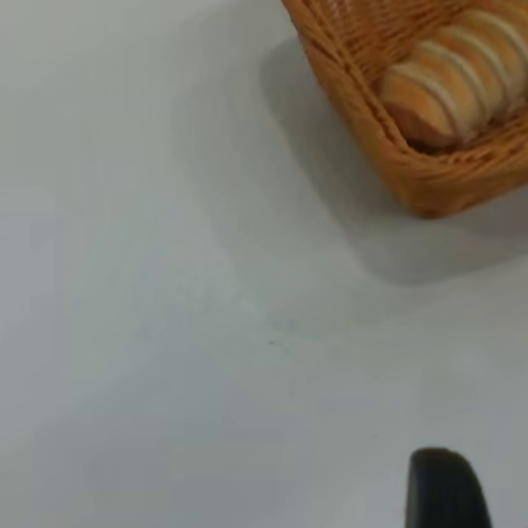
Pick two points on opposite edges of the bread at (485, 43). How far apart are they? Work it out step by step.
Real size ≈ 6.1 cm
Edge pixels: (463, 12), (524, 98)
Apparent size = √((524 - 463)² + (98 - 12)²) = 105 px
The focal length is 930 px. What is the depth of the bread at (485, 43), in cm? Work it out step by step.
Depth = focal length · real size / apparent size = 930 · 6.1 / 105 = 54.0 cm
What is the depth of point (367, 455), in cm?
46.5
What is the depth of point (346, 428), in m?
0.47
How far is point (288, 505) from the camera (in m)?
0.45
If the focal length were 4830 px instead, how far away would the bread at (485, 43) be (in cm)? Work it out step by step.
Depth = focal length · real size / apparent size = 4830 · 6.1 / 105 = 280.6 cm
